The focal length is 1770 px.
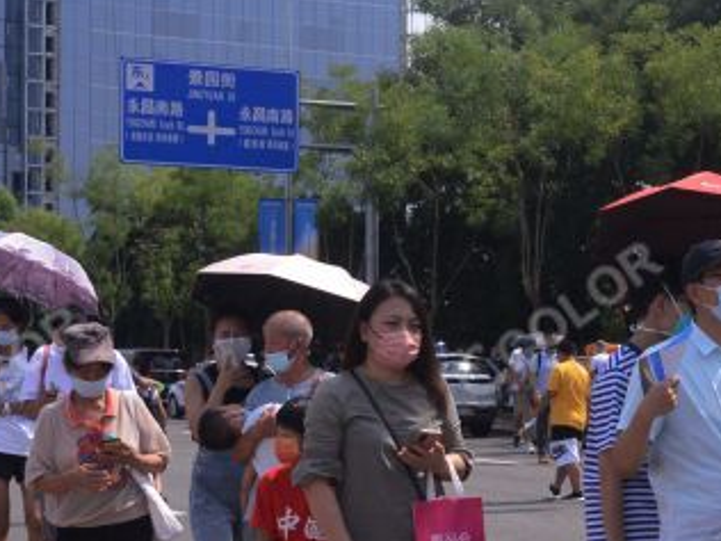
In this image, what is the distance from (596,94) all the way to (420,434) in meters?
32.5

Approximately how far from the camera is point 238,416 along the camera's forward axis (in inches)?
301

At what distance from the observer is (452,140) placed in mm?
40574

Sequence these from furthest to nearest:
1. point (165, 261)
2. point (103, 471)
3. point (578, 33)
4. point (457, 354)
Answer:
point (165, 261), point (578, 33), point (457, 354), point (103, 471)

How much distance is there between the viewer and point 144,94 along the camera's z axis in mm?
28346

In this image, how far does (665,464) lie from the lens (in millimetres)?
5256

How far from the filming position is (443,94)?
41.2 metres

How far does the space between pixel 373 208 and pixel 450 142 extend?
835cm

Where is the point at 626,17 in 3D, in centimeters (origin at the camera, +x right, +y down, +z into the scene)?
(656, -623, 4424)

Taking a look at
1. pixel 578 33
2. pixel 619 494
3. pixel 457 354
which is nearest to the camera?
pixel 619 494

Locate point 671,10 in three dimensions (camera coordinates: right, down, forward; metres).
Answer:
(7.33, -6.11, 42.24)

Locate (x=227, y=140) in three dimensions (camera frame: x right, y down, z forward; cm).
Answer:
(-217, -210, 2882)

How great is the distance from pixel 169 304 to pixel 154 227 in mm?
2722

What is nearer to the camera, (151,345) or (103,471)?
(103,471)

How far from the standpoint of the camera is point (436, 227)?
45.1m

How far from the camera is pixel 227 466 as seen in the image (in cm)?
832

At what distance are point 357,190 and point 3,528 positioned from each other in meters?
35.5

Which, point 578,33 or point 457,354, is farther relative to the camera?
point 578,33

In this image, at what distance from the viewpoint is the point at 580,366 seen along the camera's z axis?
17352mm

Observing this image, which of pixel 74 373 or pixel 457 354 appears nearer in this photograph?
pixel 74 373

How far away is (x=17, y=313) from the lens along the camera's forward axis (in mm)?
10728

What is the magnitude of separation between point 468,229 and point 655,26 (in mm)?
9487

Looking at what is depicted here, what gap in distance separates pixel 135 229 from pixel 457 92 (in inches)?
819
